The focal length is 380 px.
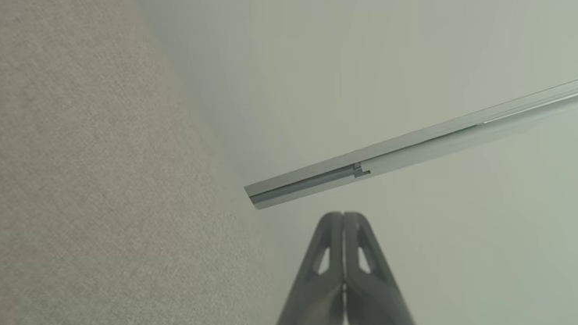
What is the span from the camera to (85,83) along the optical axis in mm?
260

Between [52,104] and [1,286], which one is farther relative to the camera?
[52,104]

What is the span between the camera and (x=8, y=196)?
0.183 metres

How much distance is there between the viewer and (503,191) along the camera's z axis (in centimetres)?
79.5

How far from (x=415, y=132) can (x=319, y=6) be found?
0.294m

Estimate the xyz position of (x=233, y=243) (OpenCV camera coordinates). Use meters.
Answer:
(-0.051, 0.077, 0.371)

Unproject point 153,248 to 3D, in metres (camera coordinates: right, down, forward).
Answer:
(-0.086, 0.055, 0.258)

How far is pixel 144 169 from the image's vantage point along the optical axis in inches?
11.19

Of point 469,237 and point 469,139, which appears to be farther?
point 469,237

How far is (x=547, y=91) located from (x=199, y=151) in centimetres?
67.4

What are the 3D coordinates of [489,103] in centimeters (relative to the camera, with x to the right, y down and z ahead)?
(39.1, -11.8, 70.8)

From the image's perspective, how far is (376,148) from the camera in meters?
0.762

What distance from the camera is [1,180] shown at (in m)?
0.183

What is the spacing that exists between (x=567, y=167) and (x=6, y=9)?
0.932m

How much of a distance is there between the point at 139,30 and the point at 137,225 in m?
0.183

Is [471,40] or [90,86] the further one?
[471,40]

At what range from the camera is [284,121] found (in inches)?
29.02

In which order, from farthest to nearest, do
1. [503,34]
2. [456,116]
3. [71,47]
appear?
1. [456,116]
2. [503,34]
3. [71,47]

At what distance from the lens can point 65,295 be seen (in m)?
0.189

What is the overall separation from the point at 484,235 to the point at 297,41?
615 millimetres

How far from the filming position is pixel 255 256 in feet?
1.338

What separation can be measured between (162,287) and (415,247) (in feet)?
2.424

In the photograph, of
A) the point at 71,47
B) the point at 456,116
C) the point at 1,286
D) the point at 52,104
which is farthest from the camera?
the point at 456,116
